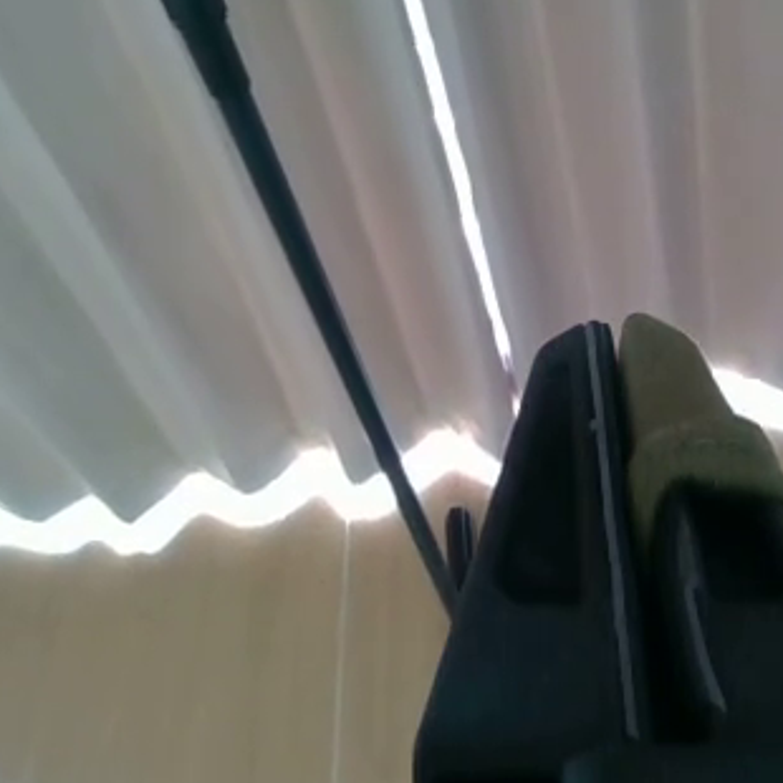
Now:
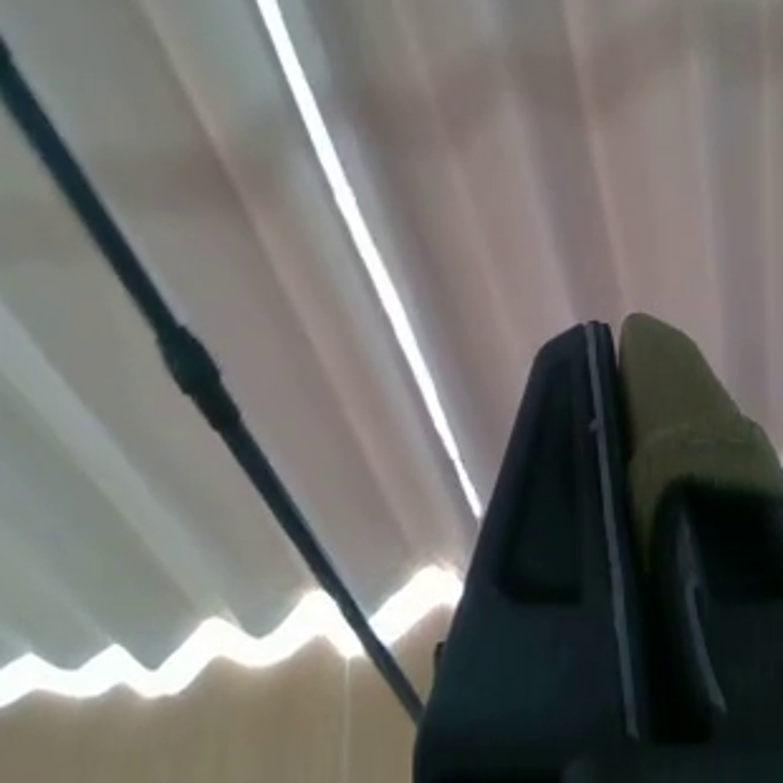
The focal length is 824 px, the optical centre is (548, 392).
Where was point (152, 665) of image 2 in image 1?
[129, 517]
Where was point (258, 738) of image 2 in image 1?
[246, 606]
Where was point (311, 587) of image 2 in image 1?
[312, 441]
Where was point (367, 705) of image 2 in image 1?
[367, 578]
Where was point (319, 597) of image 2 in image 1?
[320, 453]
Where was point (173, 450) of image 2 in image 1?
[161, 241]
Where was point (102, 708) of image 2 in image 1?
[71, 568]
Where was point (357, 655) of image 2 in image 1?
[359, 518]
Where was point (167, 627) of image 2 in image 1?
[149, 475]
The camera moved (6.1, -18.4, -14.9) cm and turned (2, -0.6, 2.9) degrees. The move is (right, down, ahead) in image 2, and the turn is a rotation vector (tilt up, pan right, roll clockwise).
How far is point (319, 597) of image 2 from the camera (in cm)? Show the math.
Match in image 1: (320, 453)
Lens distortion: small
Without the rotation = (320, 453) rotated by (-2, 0.6, -2.9) degrees = (333, 493)
Shift in y = 493 - 597 = -104 px
Pixels from centre = 493 - 392 = 101 px
Depth = (focal length * move down - pixels from centre * move ahead) / shift = (824 * (-18.4) - 101 * (-14.9)) / (-104) = (-15161.6 - (-1504.9)) / (-104) = -13656.7 / (-104) = 131.3 cm
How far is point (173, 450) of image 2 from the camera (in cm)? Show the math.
Match in image 1: (161, 241)
Lens distortion: small
Without the rotation = (161, 241) rotated by (-2, 0.6, -2.9) degrees = (167, 291)
Shift in y = 291 - 450 = -159 px
Pixels from centre = 291 - 392 = -101 px
Depth = (focal length * move down - pixels from centre * move ahead) / shift = (824 * (-18.4) - (-101) * (-14.9)) / (-159) = (-15161.6 - 1504.9) / (-159) = -16666.5 / (-159) = 104.8 cm
